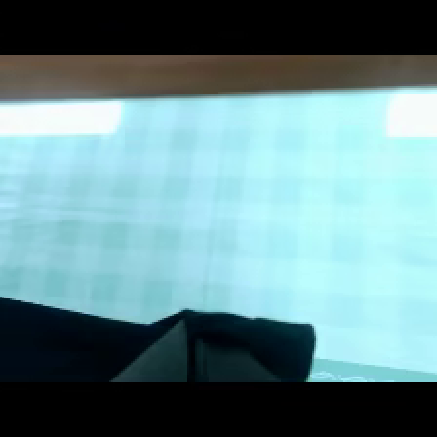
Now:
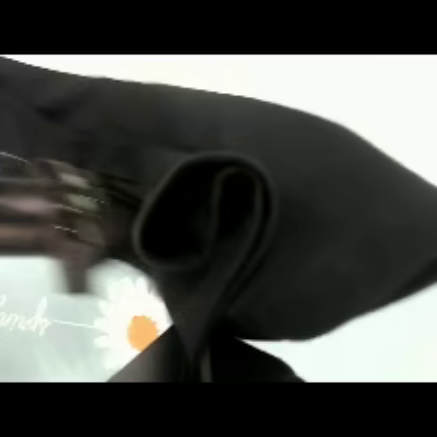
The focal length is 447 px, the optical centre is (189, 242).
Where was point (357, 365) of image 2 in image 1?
out of view
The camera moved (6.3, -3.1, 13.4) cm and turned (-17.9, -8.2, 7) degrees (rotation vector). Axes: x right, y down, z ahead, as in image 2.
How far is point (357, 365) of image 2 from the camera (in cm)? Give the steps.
Same point in image 1: out of view, so can't triangulate
Estimated depth ≈ 40.1 cm
